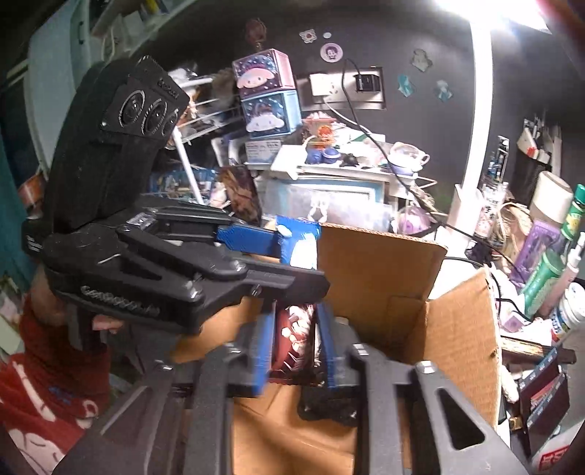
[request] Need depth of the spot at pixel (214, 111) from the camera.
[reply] It's roughly 43.9cm from the lens.
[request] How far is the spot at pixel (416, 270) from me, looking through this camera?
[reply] The spot at pixel (416, 270) sits about 17.0cm away.
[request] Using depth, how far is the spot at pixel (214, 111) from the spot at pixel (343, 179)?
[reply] They're about 35.2cm apart.
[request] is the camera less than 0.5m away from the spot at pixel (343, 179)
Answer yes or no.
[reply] Yes
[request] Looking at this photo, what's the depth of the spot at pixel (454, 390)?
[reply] 5.0cm from the camera.
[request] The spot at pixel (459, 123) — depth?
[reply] It's 31.5cm away.
